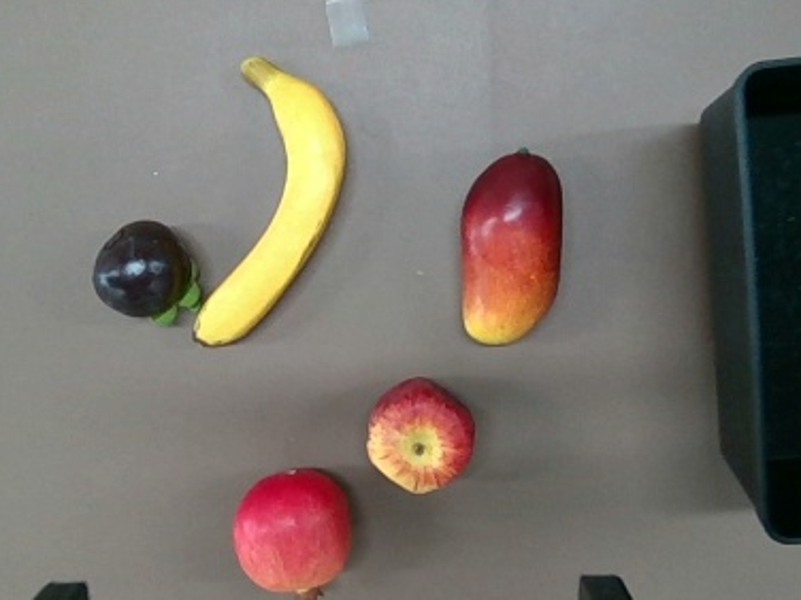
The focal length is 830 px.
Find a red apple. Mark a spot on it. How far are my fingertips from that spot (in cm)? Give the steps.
Where the fingertips would meet: at (340, 597), depth ≈ 16.4 cm
Red apple: at (420, 430), depth ≈ 51.2 cm
Ahead = object depth - fingertip depth = 51.2 - 16.4 = 34.8 cm
Right of the fingertips ≈ 2.8 cm
Down from the fingertips ≈ 2.8 cm
Straight-line distance = sqrt(ahead^2 + right^2 + down^2) = sqrt(34.8^2 + 2.8^2 + 2.8^2) = 35.0 cm
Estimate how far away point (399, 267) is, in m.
0.559
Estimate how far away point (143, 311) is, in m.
0.527
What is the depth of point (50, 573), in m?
0.599
